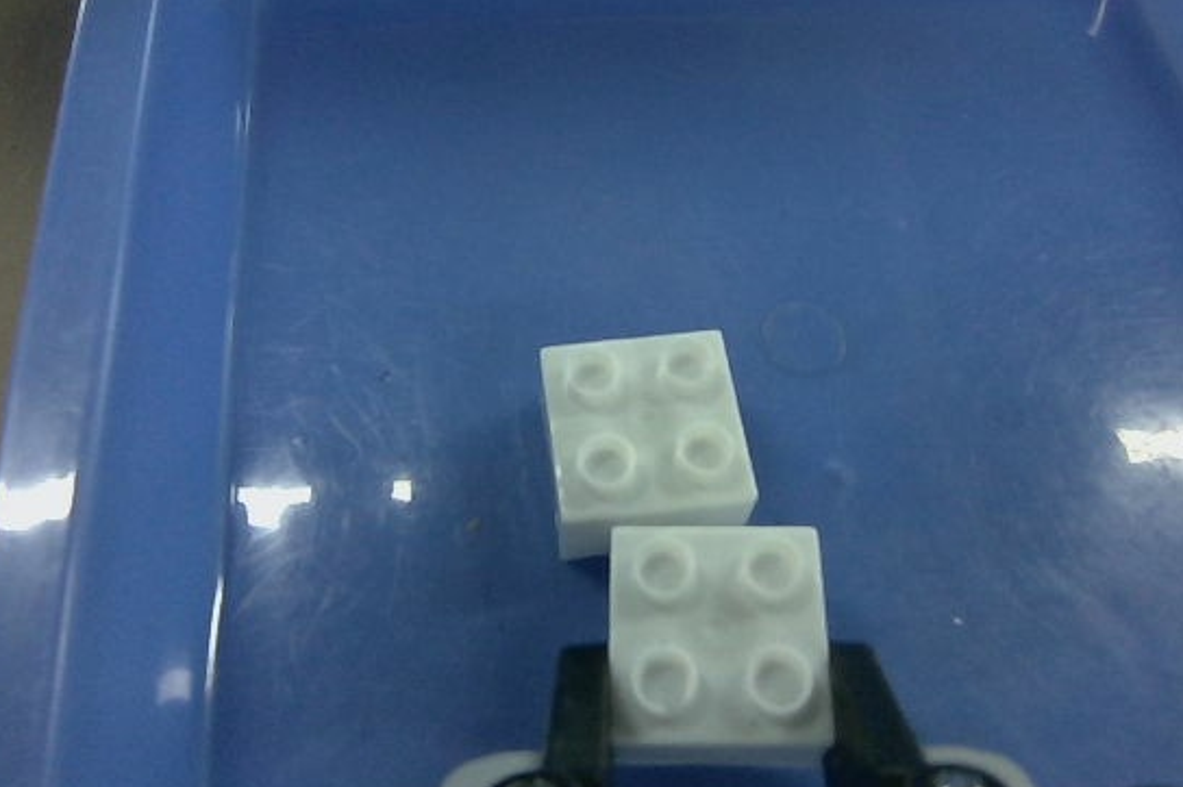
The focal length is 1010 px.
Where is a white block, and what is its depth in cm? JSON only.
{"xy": [716, 609], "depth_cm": 14.6}
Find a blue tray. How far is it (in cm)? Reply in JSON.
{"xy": [944, 114], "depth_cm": 23.4}
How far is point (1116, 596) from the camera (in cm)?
17.9
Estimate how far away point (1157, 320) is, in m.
0.209
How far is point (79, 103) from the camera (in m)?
0.186
